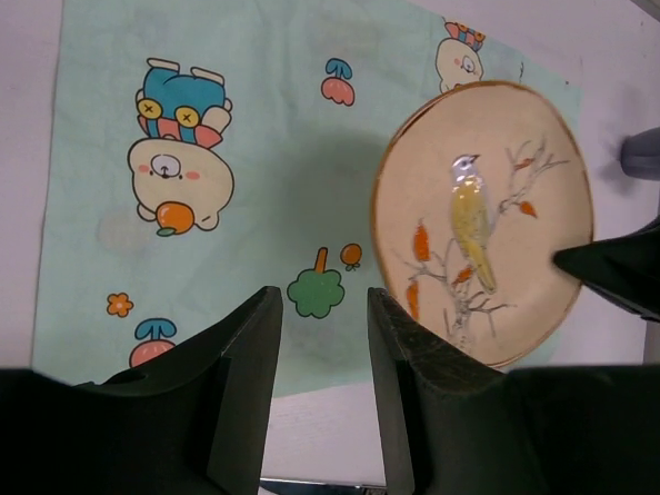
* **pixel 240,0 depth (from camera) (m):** 0.320
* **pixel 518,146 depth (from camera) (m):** 0.294
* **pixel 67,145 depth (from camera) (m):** 0.270
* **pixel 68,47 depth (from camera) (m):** 0.267
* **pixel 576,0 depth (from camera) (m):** 0.539
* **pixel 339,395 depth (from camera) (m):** 0.390
